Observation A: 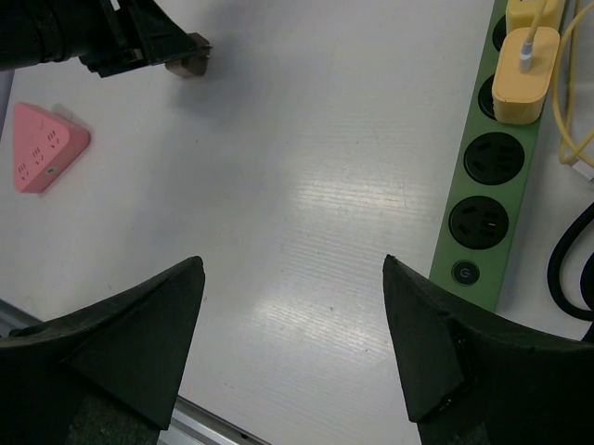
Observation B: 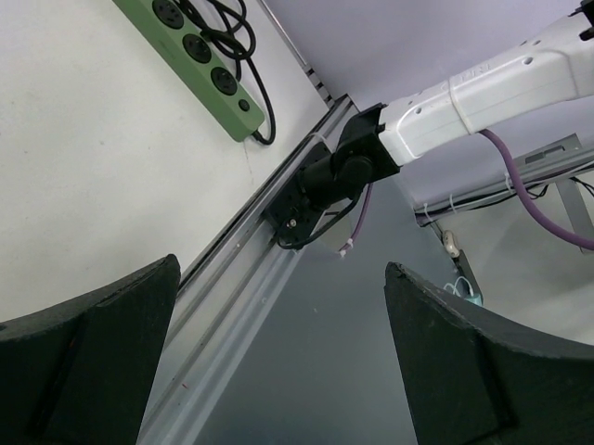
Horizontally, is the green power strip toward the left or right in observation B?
left
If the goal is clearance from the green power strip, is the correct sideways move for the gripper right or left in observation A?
left
